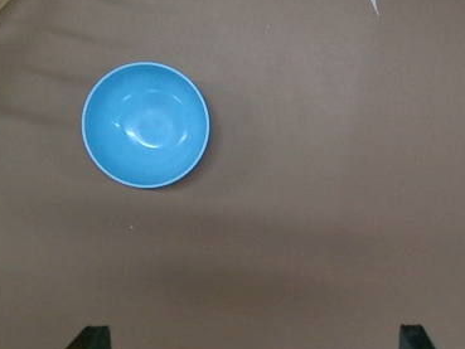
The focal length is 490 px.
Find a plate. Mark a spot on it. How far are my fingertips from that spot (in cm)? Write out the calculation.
Where the fingertips would meet: pixel (257, 334), depth ≈ 16.4 cm
Plate: pixel (145, 114), depth ≈ 56.0 cm
Forward = object depth − fingertip depth = 56.0 − 16.4 = 39.6 cm
Right of the fingertips ≈ -15.3 cm
Down from the fingertips ≈ -10.4 cm
Distance = √(forward² + right² + down²) = √(39.6² + (-15.3)² + (-10.4)²) = 43.7 cm
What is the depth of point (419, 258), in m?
0.607
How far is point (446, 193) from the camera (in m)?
0.606
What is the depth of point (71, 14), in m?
0.560
